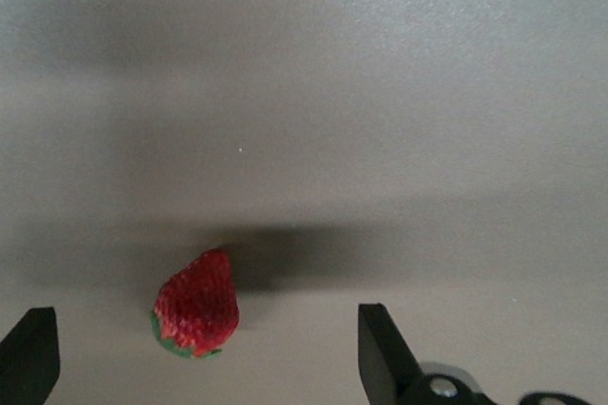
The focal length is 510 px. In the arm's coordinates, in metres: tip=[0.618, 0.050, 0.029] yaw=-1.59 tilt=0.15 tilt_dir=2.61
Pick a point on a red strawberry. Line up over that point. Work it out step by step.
Red strawberry: pixel (196, 313)
Where the gripper would land: (215, 282)
Gap right in the image ≈ -0.006 m
Gap up in the image ≈ -0.006 m
Image right, in the arm's axes = (cos(yaw), sin(yaw)) = (cos(-1.59), sin(-1.59)) = (-0.019, -1.000)
Image up, in the arm's axes = (-sin(yaw), cos(yaw)) = (1.000, -0.019)
Move = gap right * image right + gap up * image up = -0.006 * (-0.019, -1.000) + (-0.006) * (1.000, -0.019) = (-0.006, 0.006) m
Target = tip + move = (0.618, 0.050) + (-0.006, 0.006) = (0.612, 0.056) m
Length of the move = sqrt((-0.006)^2 + 0.006^2) = 0.008 m
Lined up before the move (within 0.02 m)? 0.008 < 0.02, so yes
